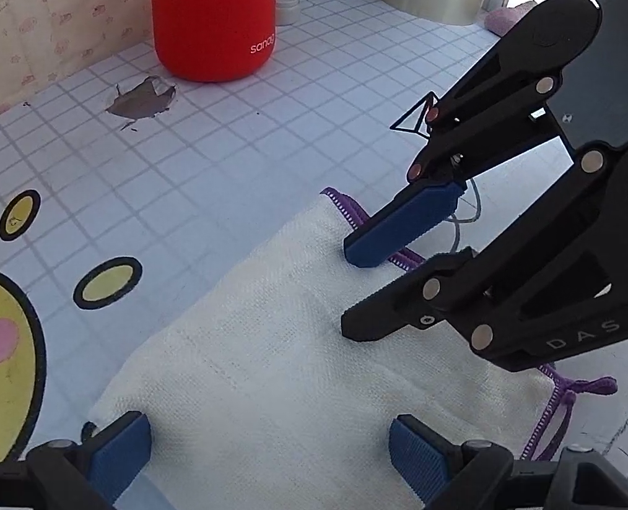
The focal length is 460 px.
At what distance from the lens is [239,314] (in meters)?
0.170

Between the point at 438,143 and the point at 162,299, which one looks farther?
the point at 162,299

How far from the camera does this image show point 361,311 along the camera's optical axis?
16.4 centimetres

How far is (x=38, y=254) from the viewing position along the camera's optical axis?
18.8 cm

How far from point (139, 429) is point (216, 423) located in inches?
1.14

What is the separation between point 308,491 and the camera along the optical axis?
0.454 ft

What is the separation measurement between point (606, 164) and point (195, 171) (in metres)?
0.189

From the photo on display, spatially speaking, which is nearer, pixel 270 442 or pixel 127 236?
pixel 270 442

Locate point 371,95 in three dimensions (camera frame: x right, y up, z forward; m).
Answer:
(0.039, 0.105, 0.290)

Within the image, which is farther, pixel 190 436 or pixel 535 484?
pixel 190 436

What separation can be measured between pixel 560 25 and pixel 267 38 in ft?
0.607

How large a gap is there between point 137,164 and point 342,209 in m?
0.111

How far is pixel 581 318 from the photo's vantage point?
0.302 ft

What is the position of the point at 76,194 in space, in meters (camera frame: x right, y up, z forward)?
(-0.120, 0.034, 0.212)

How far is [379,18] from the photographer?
0.365 m

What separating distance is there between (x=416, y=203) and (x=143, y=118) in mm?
173

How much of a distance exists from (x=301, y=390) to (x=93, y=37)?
0.276m

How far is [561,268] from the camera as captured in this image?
0.102 metres

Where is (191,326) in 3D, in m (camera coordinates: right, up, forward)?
(-0.045, -0.026, 0.163)

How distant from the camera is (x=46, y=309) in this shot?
0.569 ft

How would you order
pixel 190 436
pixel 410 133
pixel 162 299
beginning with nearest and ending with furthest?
1. pixel 190 436
2. pixel 162 299
3. pixel 410 133

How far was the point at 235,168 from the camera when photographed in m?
0.235

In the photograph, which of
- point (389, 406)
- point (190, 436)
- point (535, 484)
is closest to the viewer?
point (535, 484)
